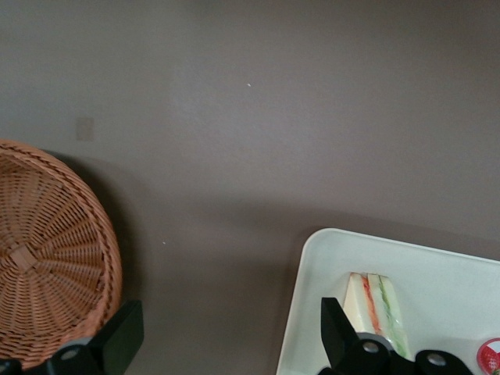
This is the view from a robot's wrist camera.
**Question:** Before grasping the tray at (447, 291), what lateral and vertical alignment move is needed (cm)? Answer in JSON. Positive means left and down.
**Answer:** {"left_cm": -24.4, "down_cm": 9.6}

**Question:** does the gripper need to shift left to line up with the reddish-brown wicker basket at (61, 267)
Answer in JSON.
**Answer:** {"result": true}

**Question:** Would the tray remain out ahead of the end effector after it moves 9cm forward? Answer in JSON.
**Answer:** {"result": true}

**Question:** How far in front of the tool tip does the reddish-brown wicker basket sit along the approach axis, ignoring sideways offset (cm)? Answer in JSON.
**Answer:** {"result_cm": 21.4}

